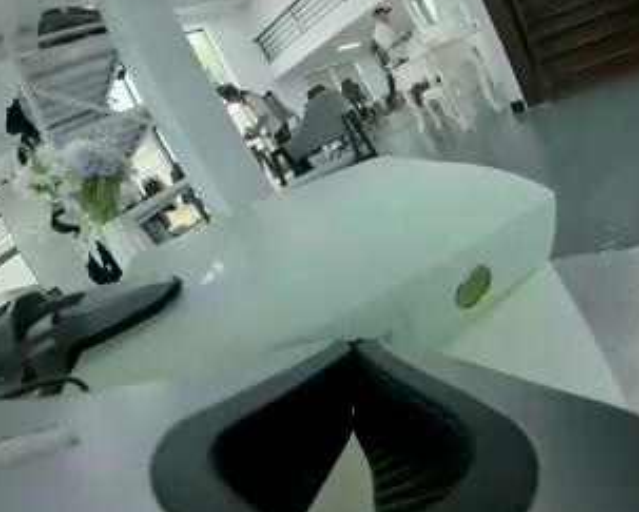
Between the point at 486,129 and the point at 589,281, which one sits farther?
the point at 486,129

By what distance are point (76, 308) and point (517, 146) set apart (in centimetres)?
198.1

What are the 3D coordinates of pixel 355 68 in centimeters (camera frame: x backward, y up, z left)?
(-692.6, 460.5, -81.5)

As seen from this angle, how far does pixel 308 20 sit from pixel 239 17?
199.0cm

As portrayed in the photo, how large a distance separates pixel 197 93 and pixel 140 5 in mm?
485

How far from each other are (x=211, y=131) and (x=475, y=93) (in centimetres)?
241.8

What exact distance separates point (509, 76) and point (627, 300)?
197.5 cm

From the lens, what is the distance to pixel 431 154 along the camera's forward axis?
2.302m

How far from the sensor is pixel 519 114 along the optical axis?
1900 millimetres

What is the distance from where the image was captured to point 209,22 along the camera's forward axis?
237.23 inches

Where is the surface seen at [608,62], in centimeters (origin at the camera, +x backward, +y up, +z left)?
(-142.8, 128.6, -204.0)

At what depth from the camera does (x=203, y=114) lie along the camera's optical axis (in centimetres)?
124.2

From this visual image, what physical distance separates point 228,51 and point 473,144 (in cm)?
679.1

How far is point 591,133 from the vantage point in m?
1.146

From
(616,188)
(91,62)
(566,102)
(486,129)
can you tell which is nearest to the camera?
(616,188)

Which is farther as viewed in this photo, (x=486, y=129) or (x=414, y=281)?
(x=486, y=129)

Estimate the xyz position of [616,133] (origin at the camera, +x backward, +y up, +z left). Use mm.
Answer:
(-1008, 497, -1349)

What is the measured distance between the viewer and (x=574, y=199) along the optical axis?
927mm

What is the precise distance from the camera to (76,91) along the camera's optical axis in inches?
60.43

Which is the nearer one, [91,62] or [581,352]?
[581,352]

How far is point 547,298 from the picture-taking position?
7.22 inches

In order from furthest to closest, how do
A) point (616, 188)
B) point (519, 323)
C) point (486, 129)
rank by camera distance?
point (486, 129), point (616, 188), point (519, 323)

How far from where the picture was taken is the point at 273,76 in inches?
279.94
